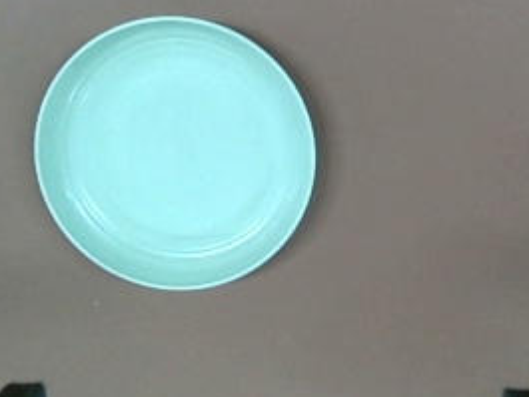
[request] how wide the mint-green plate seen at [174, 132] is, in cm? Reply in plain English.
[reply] The width across the mint-green plate seen at [174, 132] works out to 19.8 cm.
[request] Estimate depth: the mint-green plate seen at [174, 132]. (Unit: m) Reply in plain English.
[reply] The mint-green plate seen at [174, 132] appears at a camera distance of 0.562 m.
